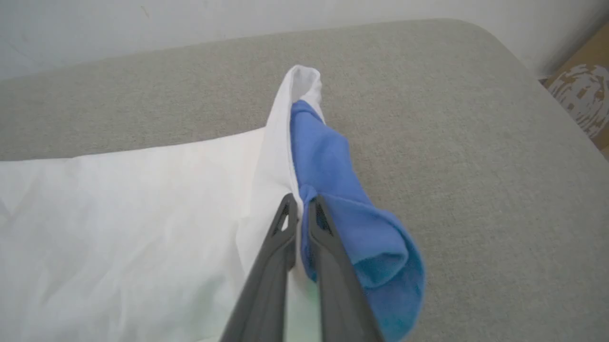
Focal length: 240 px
Operator: Estimate the camera's range to the spot at pixel (564, 197). (in inches) Number only.
Robot: 7.6
Operator: Out of the spot at pixel (88, 186) and the spot at pixel (59, 282), which is closer in?
Robot: spot at pixel (59, 282)
Operator: Please report the distance between the lens and the spot at pixel (236, 76). (in inches) Number only.
Robot: 10.9
Operator: From the camera's point of view, is the spot at pixel (302, 155) more than 10in away?
Robot: Nope
Operator: How far does the spot at pixel (134, 125) lie from the point of view of this shot (inches)? Number only.
Robot: 9.4
Operator: Work out how far the spot at pixel (394, 78) is from the camera's viewpoint. (in inches) Number only.
Robot: 10.7
